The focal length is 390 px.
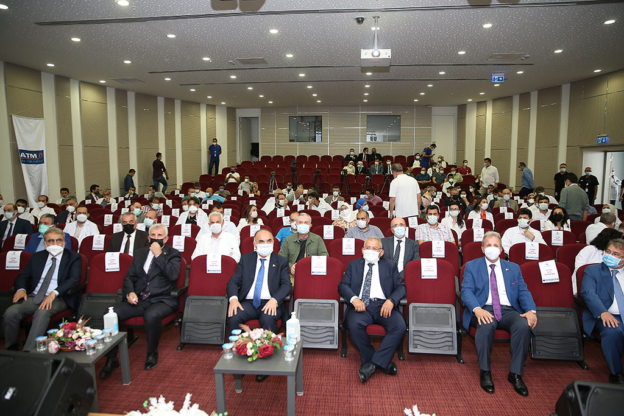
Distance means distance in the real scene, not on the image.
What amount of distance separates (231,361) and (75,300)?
2.46 m

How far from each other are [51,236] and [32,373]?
2720 millimetres

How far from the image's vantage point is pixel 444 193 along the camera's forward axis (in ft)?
40.7

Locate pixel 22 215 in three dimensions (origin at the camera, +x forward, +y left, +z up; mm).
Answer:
(7559, 5622, -142)

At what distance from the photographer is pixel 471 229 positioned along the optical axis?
19.5 ft

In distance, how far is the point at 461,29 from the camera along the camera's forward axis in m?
7.38

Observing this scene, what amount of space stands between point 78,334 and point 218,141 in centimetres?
1707

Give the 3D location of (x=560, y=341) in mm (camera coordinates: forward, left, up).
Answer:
(3621, -2319, -1249)

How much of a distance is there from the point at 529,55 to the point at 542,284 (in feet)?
24.5

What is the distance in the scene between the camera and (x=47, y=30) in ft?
24.2

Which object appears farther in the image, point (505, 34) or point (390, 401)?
point (505, 34)

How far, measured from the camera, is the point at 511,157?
15.5 m

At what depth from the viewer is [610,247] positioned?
362cm

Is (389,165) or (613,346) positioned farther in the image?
(389,165)

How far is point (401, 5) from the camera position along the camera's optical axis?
623 centimetres

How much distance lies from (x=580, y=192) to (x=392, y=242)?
5.79 meters

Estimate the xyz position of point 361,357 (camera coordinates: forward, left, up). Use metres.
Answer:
(3.62, -0.46, -1.39)

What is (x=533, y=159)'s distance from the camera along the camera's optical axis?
14352 millimetres

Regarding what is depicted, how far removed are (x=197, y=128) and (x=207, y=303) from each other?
15.1 meters

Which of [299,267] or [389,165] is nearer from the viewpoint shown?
[299,267]

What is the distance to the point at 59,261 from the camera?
4.24 m

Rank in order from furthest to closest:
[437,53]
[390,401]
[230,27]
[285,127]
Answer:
[285,127] → [437,53] → [230,27] → [390,401]

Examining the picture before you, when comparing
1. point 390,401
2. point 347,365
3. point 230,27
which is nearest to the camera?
point 390,401
